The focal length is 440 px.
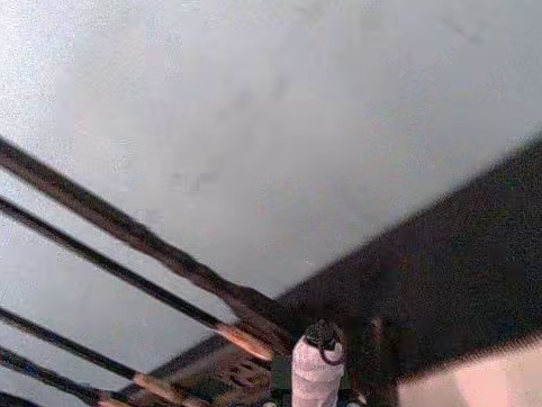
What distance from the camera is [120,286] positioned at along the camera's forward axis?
1.875ft

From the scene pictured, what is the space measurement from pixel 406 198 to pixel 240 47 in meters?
0.189

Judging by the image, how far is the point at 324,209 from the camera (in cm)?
41.7

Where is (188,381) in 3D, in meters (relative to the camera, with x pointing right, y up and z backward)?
(-0.063, -0.137, -0.336)

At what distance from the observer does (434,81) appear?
314mm

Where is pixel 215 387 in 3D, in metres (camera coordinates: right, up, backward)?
(-0.043, -0.144, -0.340)

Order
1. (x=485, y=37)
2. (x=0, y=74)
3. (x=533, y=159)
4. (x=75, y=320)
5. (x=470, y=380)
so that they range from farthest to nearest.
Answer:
(x=75, y=320), (x=0, y=74), (x=533, y=159), (x=485, y=37), (x=470, y=380)

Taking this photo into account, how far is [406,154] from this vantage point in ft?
1.178

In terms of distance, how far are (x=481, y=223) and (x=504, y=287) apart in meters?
0.061

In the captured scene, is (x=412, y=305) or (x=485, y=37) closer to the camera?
(x=485, y=37)

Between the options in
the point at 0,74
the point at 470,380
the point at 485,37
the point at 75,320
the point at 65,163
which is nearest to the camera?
the point at 470,380

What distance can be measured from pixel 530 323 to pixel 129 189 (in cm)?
35.9

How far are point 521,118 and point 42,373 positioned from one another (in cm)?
42.9

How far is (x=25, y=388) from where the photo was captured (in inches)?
35.44

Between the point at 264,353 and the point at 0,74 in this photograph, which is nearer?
the point at 264,353

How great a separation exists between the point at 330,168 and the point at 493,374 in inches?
8.07

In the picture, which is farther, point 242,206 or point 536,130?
point 242,206

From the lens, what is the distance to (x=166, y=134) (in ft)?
1.273

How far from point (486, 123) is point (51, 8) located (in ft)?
1.074

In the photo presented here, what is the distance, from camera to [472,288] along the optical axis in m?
0.294

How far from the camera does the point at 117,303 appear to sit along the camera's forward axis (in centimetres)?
60.2

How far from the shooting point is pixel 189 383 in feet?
1.112

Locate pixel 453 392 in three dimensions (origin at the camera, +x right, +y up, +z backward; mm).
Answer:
(110, -114, -256)
